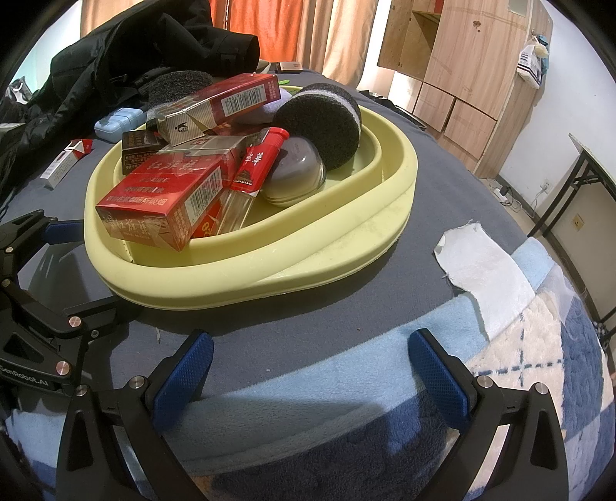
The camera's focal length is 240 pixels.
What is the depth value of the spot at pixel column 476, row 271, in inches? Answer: That's 5.9 in.
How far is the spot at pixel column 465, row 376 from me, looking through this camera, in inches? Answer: I'd say 2.8 in.
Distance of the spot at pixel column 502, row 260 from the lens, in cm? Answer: The camera is 15.6 cm from the spot at pixel column 502, row 260.
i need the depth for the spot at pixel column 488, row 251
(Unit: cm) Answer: Estimated at 16.3 cm.
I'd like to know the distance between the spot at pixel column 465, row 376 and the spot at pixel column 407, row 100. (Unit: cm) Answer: Roughly 206.5 cm in a straight line.
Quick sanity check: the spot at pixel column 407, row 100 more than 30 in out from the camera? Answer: Yes
